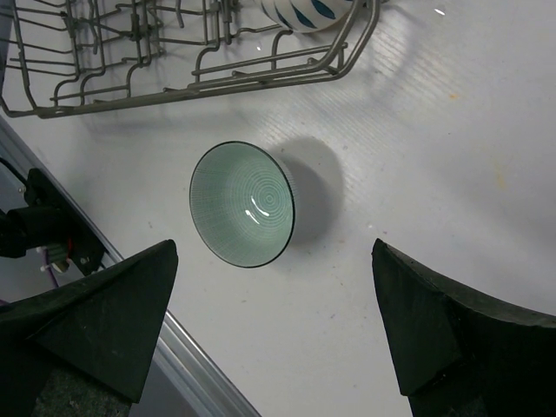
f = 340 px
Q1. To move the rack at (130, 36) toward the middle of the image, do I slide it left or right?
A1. right

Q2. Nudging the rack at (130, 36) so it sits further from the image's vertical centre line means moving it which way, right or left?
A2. left

